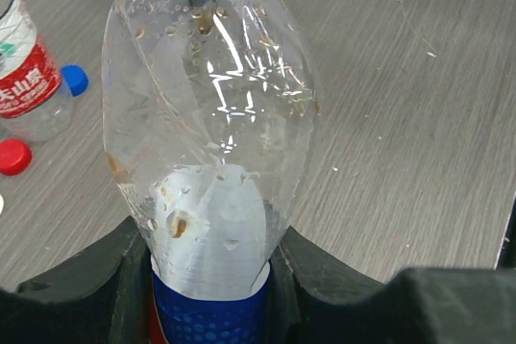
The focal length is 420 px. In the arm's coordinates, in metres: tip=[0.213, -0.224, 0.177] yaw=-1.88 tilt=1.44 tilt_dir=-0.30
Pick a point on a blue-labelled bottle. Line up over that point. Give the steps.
Blue-labelled bottle: at (209, 119)
Spot straight below the gripper: (204, 209)
Gap right in the image ≈ 0.010 m
Gap up in the image ≈ -0.015 m (measured parallel to the ground, though from here the point appears above the landing spot)
Image right, in the arm's axes = (cos(yaw), sin(yaw)) = (cos(-1.88), sin(-1.88)) = (-0.304, -0.953)
Image up, in the arm's axes = (-sin(yaw), cos(yaw)) = (0.953, -0.304)
Move = gap right × image right + gap up × image up = 0.010 × (-0.304, -0.953) + (-0.015) × (0.953, -0.304) = (-0.017, -0.005) m
New position = tip + move = (0.213, -0.224) + (-0.017, -0.005) = (0.196, -0.229) m
Length of the move = √((-0.017)² + (-0.005)²) = 0.018 m
Already lined up (within 0.02 m)? 0.018 < 0.02, so yes
